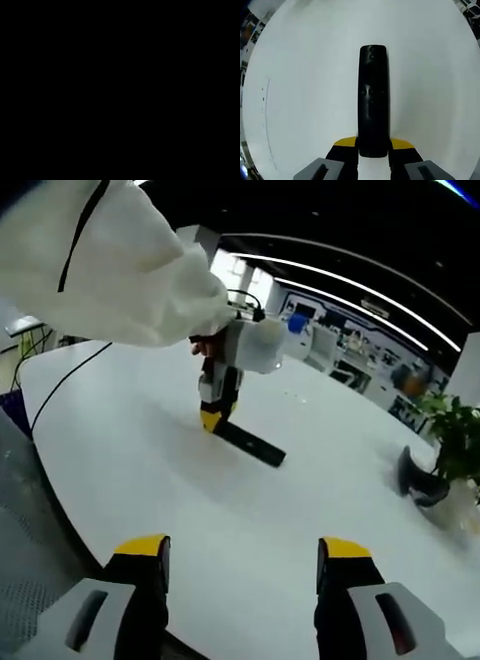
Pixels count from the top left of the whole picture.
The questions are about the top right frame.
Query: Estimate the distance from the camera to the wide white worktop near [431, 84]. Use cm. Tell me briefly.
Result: The depth is 13.2 cm.
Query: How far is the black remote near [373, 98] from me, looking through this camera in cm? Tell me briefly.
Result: Close to 11.6 cm.
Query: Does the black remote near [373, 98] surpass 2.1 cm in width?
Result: yes
